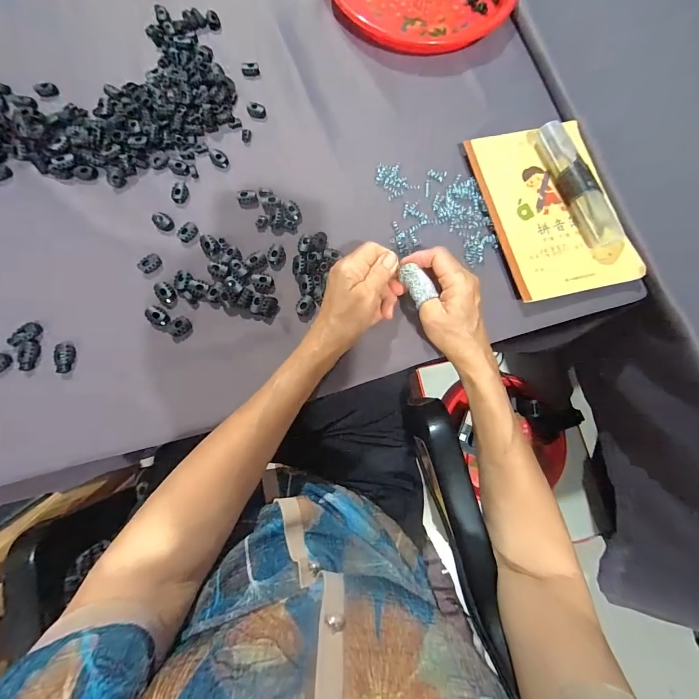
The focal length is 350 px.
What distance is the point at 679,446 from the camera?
1.275ft

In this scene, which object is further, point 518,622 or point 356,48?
point 356,48

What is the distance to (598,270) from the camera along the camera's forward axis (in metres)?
0.36

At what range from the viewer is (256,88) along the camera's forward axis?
1.396ft

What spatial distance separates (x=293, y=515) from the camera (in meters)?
0.31

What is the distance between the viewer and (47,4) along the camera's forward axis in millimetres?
464

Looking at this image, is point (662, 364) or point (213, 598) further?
point (662, 364)

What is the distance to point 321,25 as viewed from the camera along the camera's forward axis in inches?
17.51

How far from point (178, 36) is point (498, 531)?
2.231ft

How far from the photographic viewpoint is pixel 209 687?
0.19m

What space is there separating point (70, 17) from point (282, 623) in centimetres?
73.6

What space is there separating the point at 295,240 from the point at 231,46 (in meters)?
0.30

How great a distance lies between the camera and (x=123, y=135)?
395mm

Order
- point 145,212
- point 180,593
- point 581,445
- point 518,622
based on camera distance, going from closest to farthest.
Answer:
point 180,593 < point 518,622 < point 145,212 < point 581,445

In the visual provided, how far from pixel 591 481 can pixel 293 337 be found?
0.69 meters

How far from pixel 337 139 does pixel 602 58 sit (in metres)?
0.64

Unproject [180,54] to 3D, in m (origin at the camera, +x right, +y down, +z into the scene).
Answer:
(-0.207, -0.367, 0.420)

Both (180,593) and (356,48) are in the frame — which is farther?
(356,48)

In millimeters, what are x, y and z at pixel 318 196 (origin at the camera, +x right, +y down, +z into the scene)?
(-33, -179, 392)

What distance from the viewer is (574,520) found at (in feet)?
2.34

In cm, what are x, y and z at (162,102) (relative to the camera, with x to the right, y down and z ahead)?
(-21.6, -29.1, 40.1)

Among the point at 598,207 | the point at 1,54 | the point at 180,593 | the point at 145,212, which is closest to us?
the point at 180,593

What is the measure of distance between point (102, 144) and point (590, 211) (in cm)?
54.6
